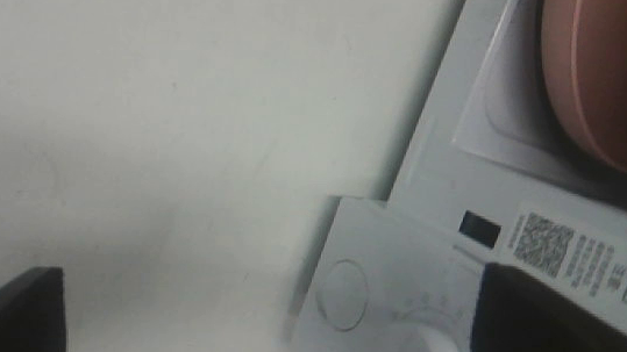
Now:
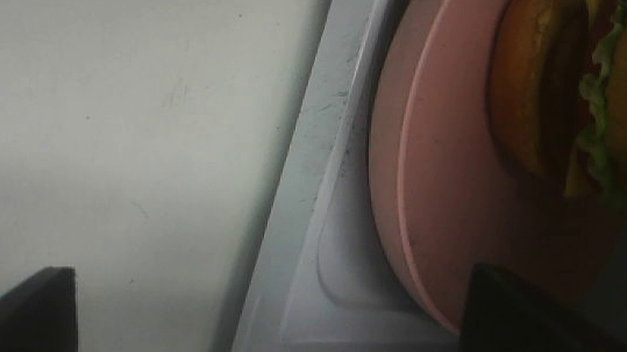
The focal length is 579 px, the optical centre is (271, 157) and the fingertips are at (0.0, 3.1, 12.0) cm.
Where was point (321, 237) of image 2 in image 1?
[491, 73]
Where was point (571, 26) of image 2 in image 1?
out of view
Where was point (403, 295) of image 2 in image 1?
[552, 137]
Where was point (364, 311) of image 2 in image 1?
[519, 143]
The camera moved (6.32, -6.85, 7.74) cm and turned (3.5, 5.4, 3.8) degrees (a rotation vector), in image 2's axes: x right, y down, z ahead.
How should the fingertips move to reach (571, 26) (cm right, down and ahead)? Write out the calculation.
Match in image 1: out of view, so can't triangulate
Estimated depth: about 25.5 cm
Right of the camera = (x - centre x) * depth / focal length = (571 - 271) * 25.5 / 579 = 13.2 cm
Down from the camera = (y - centre y) * depth / focal length = (26 - 157) * 25.5 / 579 = -5.8 cm
Offset = (right, down, depth) - fingertips = (13.2, -5.8, 25.5) - (0.0, 3.1, 12.0) = (13.2, -8.9, 13.5) cm
If I closed now, would that point be between the fingertips? no
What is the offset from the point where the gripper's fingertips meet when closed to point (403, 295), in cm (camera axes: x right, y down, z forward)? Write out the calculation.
Match in image 1: (552, 137)
Lens distortion: small
With the camera's turn undone = (552, 137) rotated by (-3.5, -5.4, -3.8) degrees = (486, 156)
Disparity in y = 156 - 295 = -139 px
Pixels from centre = 156 - 157 = -1 px
Depth = (focal length * move down - pixels from centre * move ahead) / disparity = (579 * (-6.85) - (-1) * 7.74) / (-139) = (-3966.15 - (-7.74)) / (-139) = -3958.41 / (-139) = 28.5 cm
Right of the camera = (x - centre x) * depth / focal length = (403 - 271) * 28.5 / 579 = 6.5 cm
Down from the camera = (y - centre y) * depth / focal length = (295 - 157) * 28.5 / 579 = 6.8 cm
Offset = (right, down, depth) - fingertips = (6.5, 6.8, 28.5) - (0.0, 3.1, 12.0) = (6.5, 3.7, 16.5) cm
If I closed now, would that point be between the fingertips? no
